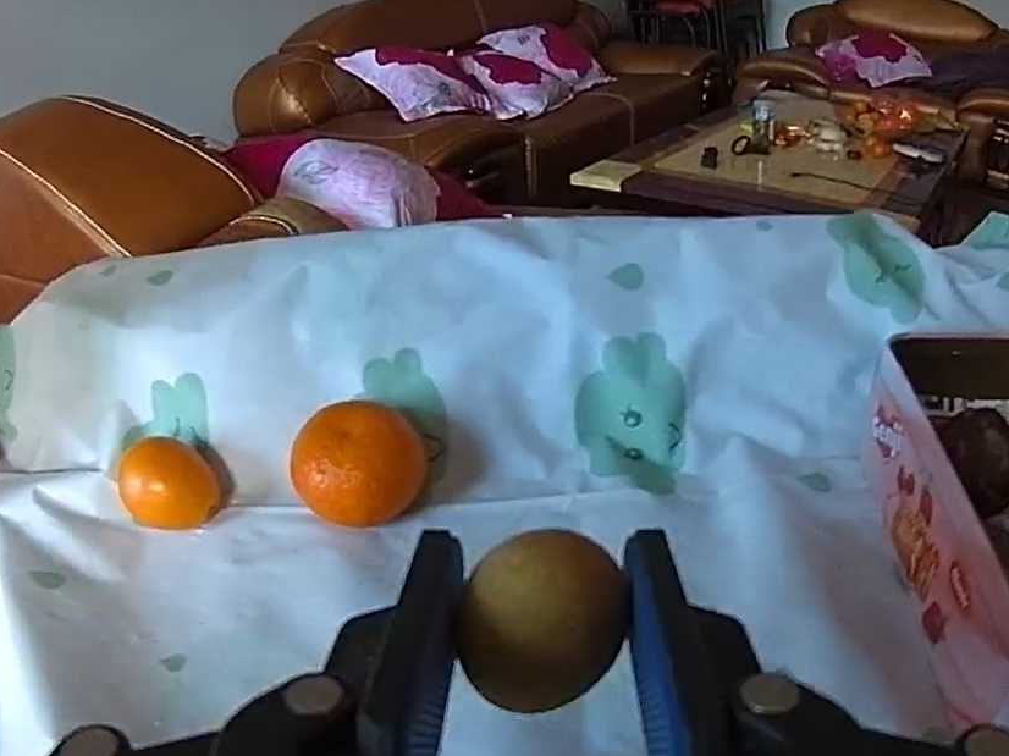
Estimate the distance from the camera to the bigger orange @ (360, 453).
24.4 centimeters

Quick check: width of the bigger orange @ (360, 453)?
4.8 centimeters

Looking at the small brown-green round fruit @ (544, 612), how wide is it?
2.5 centimeters

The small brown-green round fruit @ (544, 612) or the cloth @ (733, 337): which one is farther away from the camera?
the cloth

